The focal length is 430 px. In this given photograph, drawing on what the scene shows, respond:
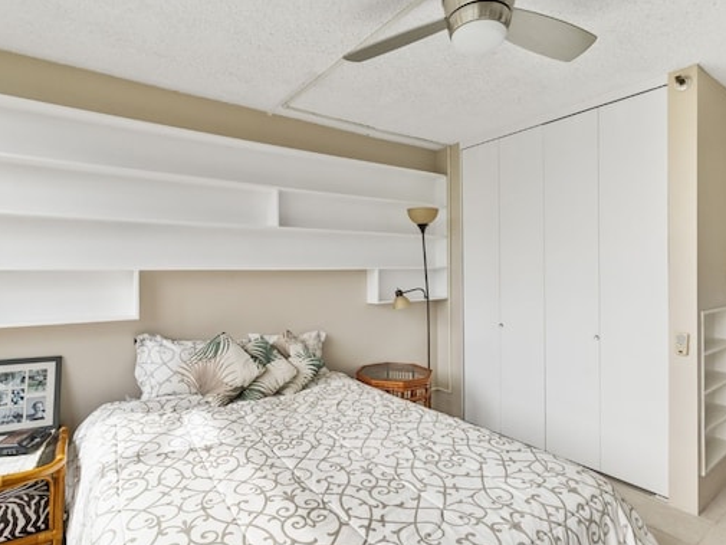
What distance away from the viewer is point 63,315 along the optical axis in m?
2.21

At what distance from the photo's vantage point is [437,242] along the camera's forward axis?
3.74 meters

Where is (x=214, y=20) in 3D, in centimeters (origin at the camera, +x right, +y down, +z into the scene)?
(-64, -108, 186)

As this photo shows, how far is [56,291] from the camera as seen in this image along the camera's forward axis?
2211 millimetres

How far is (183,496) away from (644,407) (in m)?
2.50

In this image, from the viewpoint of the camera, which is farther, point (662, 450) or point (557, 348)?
point (557, 348)

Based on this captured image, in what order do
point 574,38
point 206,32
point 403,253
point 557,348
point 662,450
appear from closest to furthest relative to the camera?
1. point 574,38
2. point 206,32
3. point 662,450
4. point 557,348
5. point 403,253

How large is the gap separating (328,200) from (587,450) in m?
2.44

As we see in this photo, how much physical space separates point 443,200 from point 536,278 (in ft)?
3.53

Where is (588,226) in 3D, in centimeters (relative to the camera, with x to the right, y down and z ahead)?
(146, -30, 276)

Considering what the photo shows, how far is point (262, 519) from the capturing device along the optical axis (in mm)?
1213

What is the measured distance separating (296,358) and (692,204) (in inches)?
94.1

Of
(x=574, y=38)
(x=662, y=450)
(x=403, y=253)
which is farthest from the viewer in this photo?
(x=403, y=253)

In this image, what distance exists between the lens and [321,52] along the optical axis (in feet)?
7.02

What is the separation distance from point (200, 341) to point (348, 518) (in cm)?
163

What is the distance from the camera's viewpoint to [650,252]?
2458mm

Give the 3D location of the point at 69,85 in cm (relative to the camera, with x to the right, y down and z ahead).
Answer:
(-155, -98, 227)

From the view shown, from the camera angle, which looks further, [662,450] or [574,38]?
[662,450]

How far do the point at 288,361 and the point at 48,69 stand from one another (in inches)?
79.4

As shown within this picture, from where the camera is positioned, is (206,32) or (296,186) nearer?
(206,32)

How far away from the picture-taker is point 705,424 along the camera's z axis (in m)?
2.41

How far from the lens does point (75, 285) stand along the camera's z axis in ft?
7.41

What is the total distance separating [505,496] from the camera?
136 cm
